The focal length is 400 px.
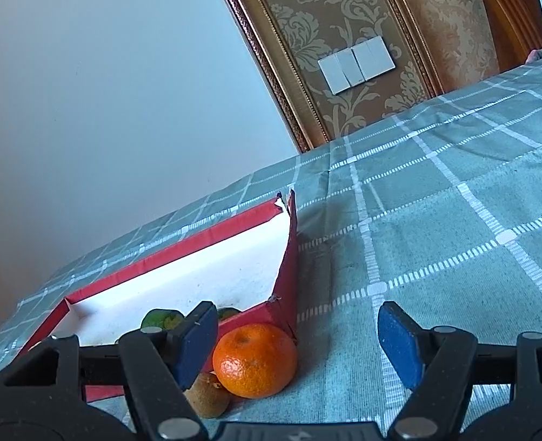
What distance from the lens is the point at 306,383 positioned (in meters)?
0.198

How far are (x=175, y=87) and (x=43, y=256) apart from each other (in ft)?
1.928

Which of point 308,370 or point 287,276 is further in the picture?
point 287,276

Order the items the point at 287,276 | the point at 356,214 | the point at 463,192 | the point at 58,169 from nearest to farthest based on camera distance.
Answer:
the point at 287,276 < the point at 463,192 < the point at 356,214 < the point at 58,169

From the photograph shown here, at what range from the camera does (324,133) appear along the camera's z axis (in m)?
0.901

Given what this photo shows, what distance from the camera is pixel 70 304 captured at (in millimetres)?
454

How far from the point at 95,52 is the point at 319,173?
69.6 centimetres

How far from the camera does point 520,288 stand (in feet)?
0.579

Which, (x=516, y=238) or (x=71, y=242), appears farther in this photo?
(x=71, y=242)

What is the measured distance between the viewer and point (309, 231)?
0.379 metres

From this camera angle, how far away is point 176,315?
0.942 feet

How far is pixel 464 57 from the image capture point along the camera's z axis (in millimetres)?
938

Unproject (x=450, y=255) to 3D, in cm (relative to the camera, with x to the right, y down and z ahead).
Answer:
(11.2, 2.3, 23.6)

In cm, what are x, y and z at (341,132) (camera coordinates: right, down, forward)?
(16.1, -20.4, 91.0)

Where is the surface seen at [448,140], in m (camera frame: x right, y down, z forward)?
(0.197, -0.089, 0.414)

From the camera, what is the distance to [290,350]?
0.203 m

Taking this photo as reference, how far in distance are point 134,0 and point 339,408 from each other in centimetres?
97.3

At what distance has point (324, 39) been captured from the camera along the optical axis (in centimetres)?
85.1

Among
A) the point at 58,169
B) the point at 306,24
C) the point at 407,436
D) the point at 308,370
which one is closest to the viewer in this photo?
the point at 407,436

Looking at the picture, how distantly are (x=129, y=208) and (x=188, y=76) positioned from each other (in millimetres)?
357

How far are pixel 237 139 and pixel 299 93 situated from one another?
0.184 m

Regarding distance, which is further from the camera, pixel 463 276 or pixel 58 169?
pixel 58 169

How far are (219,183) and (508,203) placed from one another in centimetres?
78.1
